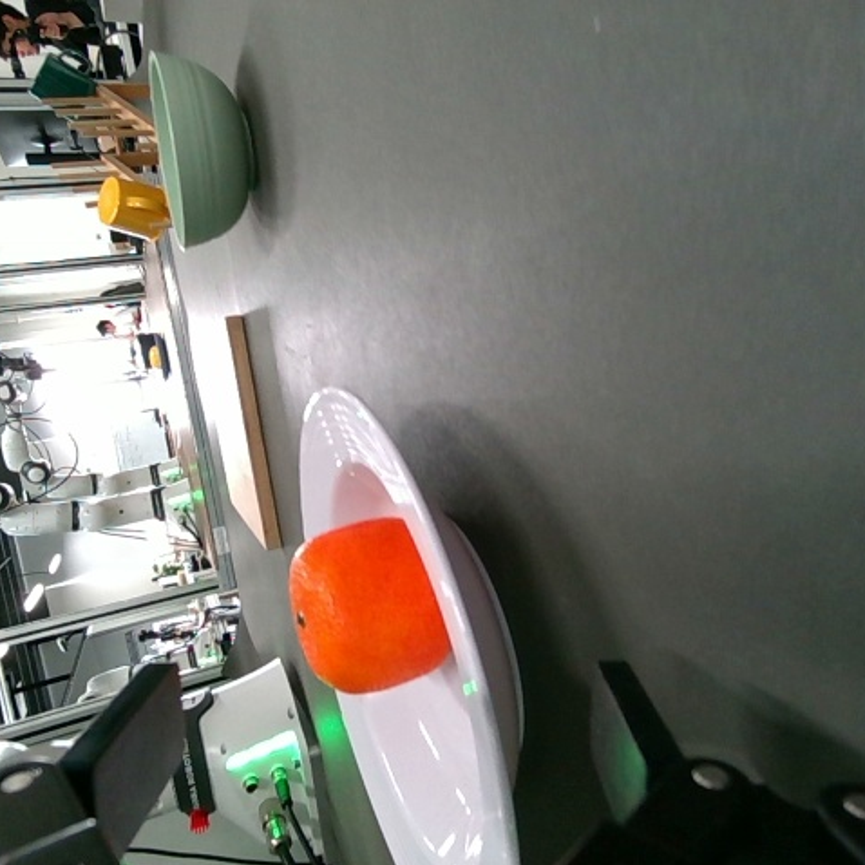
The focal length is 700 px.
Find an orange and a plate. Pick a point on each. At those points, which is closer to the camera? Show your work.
Orange: at (364, 605), depth ≈ 25.4 cm
Plate: at (424, 751), depth ≈ 30.5 cm
Compare the depths: 25.4 < 30.5
Closer: orange
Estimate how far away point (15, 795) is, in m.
0.103
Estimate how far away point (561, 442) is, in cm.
18.9
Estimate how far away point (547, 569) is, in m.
0.208
